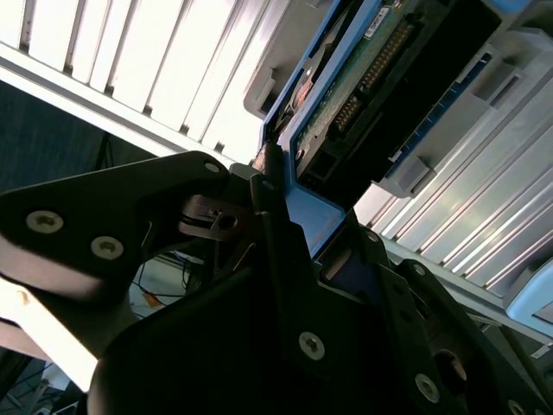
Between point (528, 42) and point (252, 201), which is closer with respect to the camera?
point (252, 201)

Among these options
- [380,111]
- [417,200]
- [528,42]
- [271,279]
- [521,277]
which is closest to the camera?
[271,279]

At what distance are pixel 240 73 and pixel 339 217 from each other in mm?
234

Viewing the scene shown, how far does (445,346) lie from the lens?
0.10 meters

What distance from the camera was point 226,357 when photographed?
6.4 cm

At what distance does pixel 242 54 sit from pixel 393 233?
265 millimetres

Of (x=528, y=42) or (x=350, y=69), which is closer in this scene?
(x=350, y=69)

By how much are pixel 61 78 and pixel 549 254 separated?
58.9 cm

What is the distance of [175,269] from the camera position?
135.6cm

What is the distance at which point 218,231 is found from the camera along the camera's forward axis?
0.11 m

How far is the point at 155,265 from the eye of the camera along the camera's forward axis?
1.35m

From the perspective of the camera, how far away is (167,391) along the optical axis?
5.4cm

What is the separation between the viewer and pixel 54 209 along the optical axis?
0.237ft

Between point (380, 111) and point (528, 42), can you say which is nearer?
point (380, 111)

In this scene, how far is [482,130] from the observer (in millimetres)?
344

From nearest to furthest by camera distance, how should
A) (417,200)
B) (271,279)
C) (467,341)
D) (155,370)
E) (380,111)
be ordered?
(155,370), (271,279), (467,341), (380,111), (417,200)

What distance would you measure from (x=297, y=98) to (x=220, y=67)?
0.15 meters

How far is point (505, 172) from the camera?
0.37m

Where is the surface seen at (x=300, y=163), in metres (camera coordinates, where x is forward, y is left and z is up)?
(0.140, -0.010, 0.017)

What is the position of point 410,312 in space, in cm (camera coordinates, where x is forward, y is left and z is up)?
(9.0, -3.6, -2.8)

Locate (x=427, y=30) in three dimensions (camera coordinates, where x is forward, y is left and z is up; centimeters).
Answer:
(10.7, -4.8, 5.5)

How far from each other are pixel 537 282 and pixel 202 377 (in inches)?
18.54

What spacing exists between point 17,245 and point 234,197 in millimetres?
62
